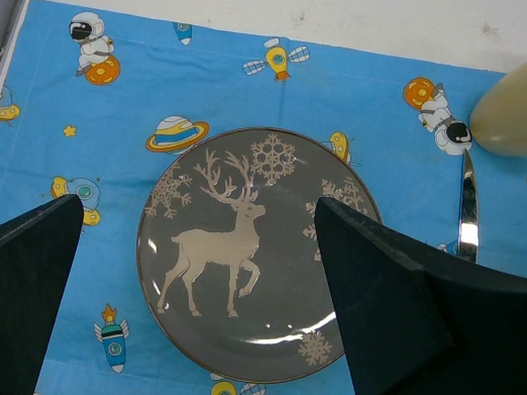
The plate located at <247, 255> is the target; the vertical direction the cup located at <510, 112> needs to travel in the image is down.
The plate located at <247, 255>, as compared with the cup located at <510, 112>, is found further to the left in the image.
